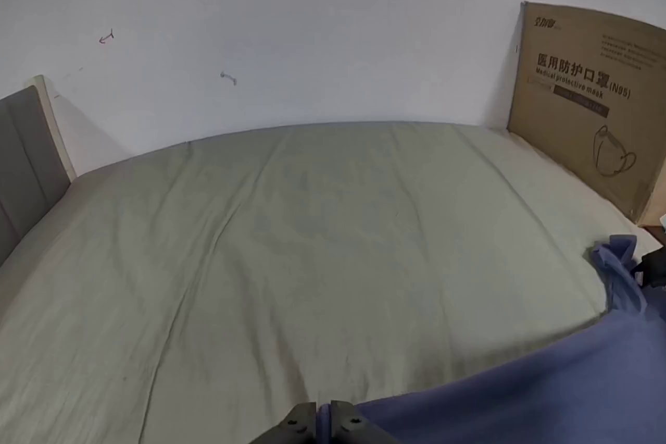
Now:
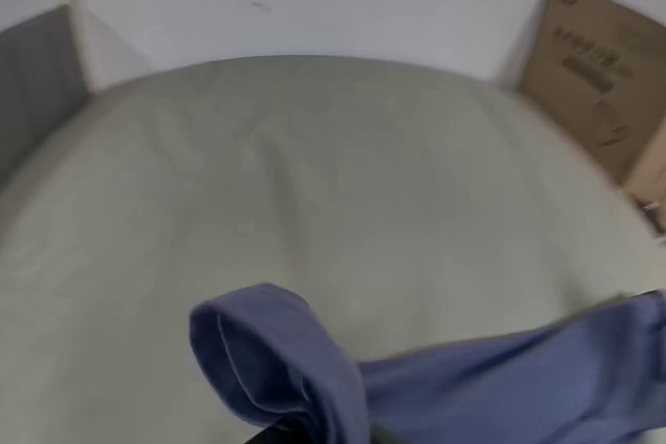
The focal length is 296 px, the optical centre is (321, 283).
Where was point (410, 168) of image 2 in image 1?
[411, 262]
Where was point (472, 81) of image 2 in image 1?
[461, 127]
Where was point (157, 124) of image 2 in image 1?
[123, 227]
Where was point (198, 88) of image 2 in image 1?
[170, 177]
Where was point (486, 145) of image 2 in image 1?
[492, 207]
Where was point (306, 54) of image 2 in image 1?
[284, 125]
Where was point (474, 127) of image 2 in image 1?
[475, 185]
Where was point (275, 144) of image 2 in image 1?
[247, 251]
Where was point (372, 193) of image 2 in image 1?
[368, 312]
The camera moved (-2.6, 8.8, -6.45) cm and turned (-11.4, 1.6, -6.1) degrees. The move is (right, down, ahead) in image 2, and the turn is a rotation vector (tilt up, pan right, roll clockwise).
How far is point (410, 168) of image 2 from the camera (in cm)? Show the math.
Same point in image 1: (411, 262)
Lens distortion: too large to triangulate
Depth ≈ 40.7 cm
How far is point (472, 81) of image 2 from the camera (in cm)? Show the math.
Same point in image 1: (461, 127)
Lens distortion: too large to triangulate
Depth ≈ 80.4 cm
